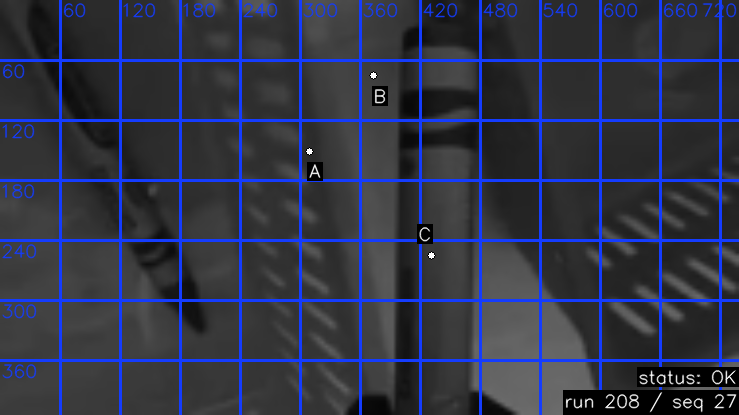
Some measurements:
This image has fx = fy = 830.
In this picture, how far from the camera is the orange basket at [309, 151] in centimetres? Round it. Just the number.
13

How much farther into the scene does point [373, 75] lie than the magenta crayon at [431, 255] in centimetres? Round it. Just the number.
10

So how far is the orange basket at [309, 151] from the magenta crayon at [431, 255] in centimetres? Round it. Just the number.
5

